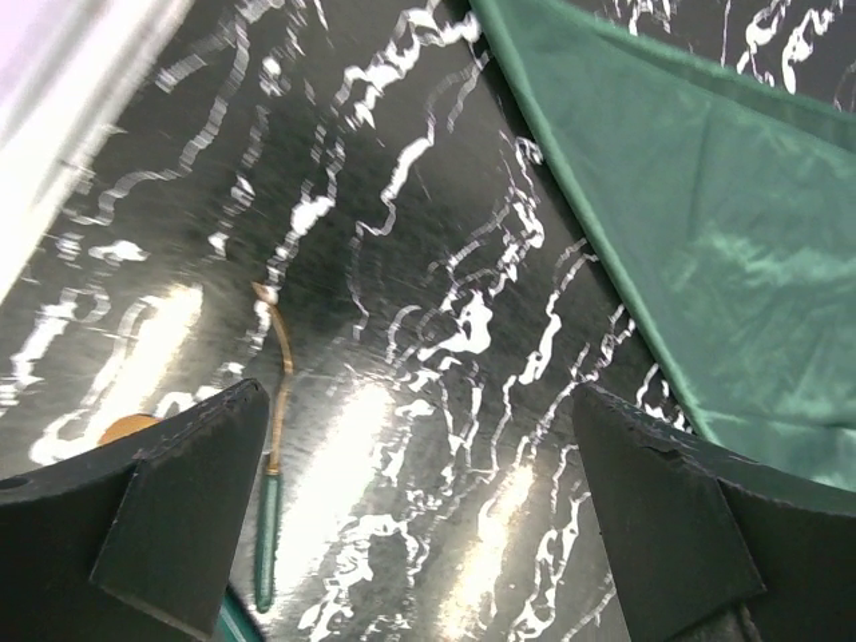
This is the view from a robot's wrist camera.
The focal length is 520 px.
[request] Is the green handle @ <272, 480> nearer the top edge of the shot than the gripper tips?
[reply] no
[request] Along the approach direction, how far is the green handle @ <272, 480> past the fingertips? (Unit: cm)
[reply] 4.4 centimetres
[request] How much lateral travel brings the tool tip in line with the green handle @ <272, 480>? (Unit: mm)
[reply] left 90 millimetres
